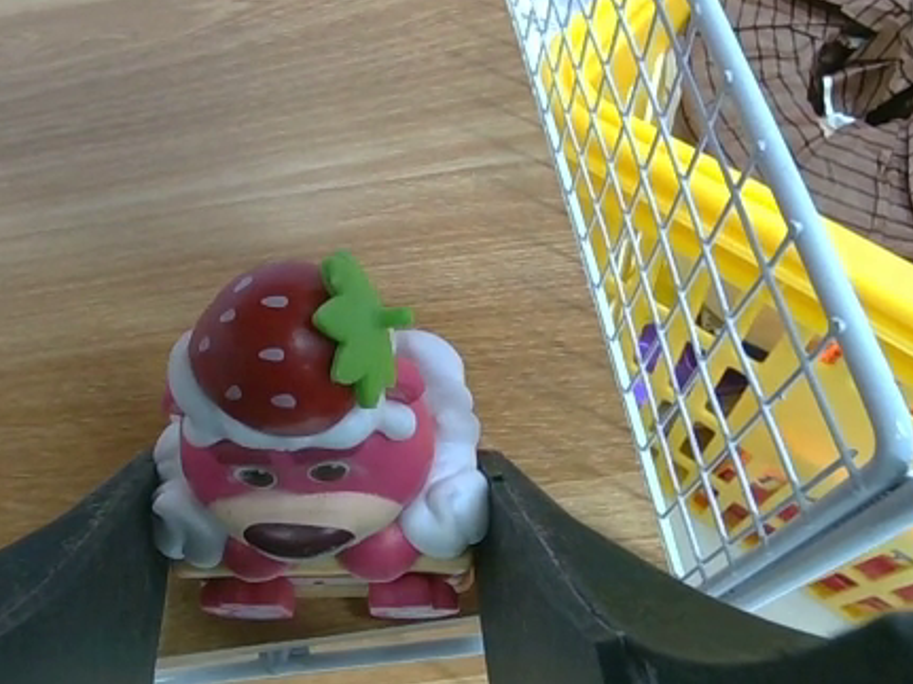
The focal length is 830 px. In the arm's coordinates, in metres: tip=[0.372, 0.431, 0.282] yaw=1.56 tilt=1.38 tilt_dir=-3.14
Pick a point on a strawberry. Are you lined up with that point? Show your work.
Strawberry: at (293, 346)
Going straight down, the gripper lands at: (323, 472)
Offset right in the picture ≈ 0.001 m
Offset up in the picture ≈ -0.006 m, ignoring height (the point only appears above the landing spot because of the viewpoint)
Picture right, in the arm's axes = (cos(yaw), sin(yaw)) = (cos(1.56), sin(1.56)) = (0.011, 1.000)
Picture up, in the arm's axes = (-sin(yaw), cos(yaw)) = (-1.000, 0.011)
Move = offset right * picture right + offset up * picture up = 0.001 * (0.011, 1.000) + (-0.006) * (-1.000, 0.011) = (0.006, 0.001) m
Target = tip + move = (0.372, 0.431) + (0.006, 0.001) = (0.378, 0.432) m
Length of the move = sqrt(0.006^2 + 0.001^2) = 0.006 m
Lined up (within 0.02 m)? 0.006 < 0.02, so yes
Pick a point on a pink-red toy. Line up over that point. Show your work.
Pink-red toy: at (316, 452)
Going straight down, the gripper lands at: (323, 472)
Offset right in the picture ≈ 0.003 m
Offset up in the picture ≈ -0.013 m, ignoring height (the point only appears above the landing spot because of the viewpoint)
Picture right, in the arm's axes = (cos(yaw), sin(yaw)) = (cos(1.56), sin(1.56)) = (0.011, 1.000)
Picture up, in the arm's axes = (-sin(yaw), cos(yaw)) = (-1.000, 0.011)
Move = offset right * picture right + offset up * picture up = 0.003 * (0.011, 1.000) + (-0.013) * (-1.000, 0.011) = (0.013, 0.003) m
Target = tip + move = (0.372, 0.431) + (0.013, 0.003) = (0.385, 0.434) m
Length of the move = sqrt(0.013^2 + 0.003^2) = 0.013 m
Already lined up (within 0.02 m)? 0.013 < 0.02, so yes
